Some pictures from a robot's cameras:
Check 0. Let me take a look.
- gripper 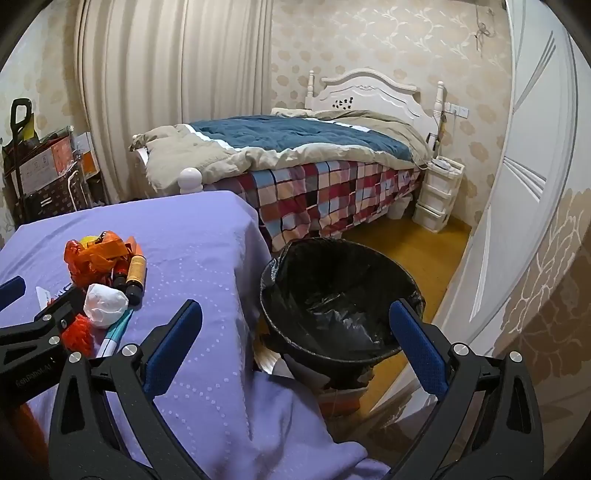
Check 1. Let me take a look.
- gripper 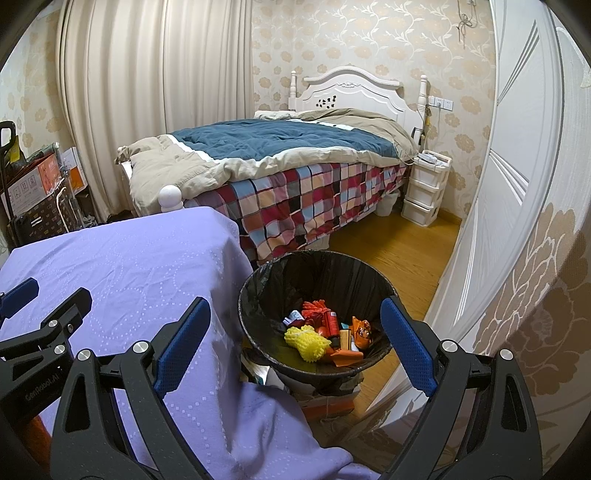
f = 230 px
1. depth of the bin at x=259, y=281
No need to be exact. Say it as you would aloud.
Forty-one centimetres
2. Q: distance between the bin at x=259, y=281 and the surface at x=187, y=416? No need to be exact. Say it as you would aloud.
Twenty-eight centimetres
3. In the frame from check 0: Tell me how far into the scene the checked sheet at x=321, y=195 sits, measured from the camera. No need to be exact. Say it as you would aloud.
Eighty-seven centimetres
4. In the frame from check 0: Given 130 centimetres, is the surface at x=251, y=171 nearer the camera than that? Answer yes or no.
Yes
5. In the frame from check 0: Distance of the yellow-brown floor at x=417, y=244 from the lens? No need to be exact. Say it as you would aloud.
One hundred forty-nine centimetres
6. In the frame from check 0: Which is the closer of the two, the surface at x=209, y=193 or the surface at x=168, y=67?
The surface at x=209, y=193
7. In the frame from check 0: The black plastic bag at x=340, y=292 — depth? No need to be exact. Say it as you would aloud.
Forty-eight centimetres
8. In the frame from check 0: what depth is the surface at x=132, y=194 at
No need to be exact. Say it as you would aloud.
One hundred sixty-nine centimetres
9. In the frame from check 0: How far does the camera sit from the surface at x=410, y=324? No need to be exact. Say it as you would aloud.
Nine centimetres
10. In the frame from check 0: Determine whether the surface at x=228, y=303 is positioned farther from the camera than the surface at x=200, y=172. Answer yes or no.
No
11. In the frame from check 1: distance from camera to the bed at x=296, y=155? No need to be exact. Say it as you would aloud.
Seventy-eight centimetres
